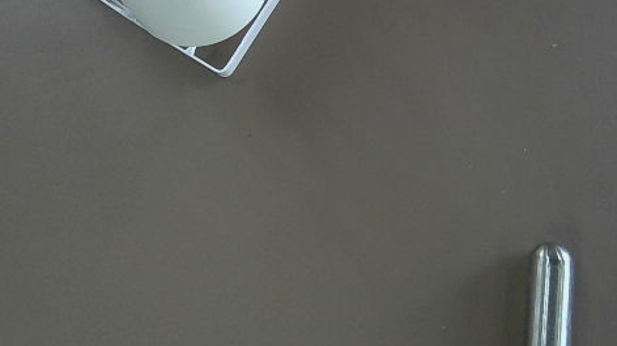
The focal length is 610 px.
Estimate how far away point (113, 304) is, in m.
0.36
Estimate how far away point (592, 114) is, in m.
0.37
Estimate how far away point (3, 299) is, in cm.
36.4
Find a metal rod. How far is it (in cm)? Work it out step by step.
Location: (552, 269)
Edge pixels: (528, 331), (570, 334)
Span in the image = √((570 - 528)² + (334 - 331)²) = 42 px
Physical span ≈ 2.2 cm
Depth = focal length × physical span / span in the image = 610 × 2.2 / 42 = 32.0 cm
